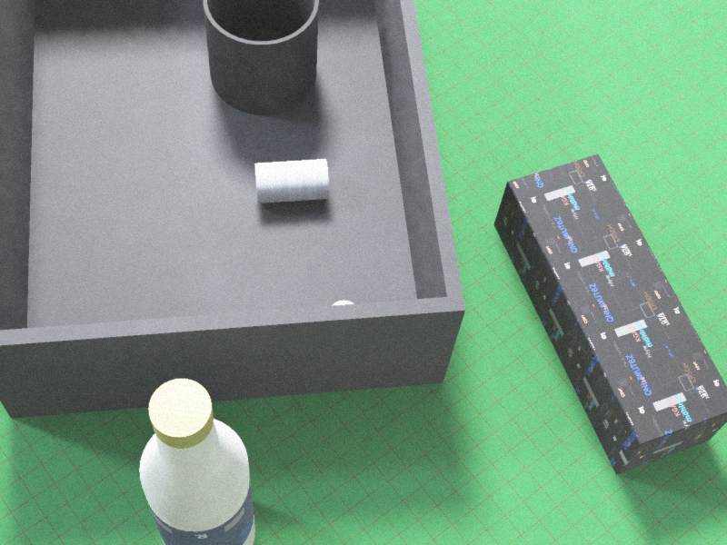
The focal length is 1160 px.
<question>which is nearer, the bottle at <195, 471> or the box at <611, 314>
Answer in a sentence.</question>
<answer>Looking at the bottle at <195, 471> and the box at <611, 314>, the camera sits closer to the bottle.</answer>
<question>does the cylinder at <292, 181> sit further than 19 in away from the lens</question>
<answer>yes</answer>
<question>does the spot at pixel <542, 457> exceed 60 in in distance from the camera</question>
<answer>no</answer>
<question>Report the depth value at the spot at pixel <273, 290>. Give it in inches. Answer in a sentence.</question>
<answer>The z-distance from the camera to the spot at pixel <273, 290> is 33.3 in.</answer>
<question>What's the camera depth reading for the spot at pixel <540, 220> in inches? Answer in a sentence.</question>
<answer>The camera is separated from the spot at pixel <540, 220> by 32.1 in.</answer>
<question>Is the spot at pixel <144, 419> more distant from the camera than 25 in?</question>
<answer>yes</answer>
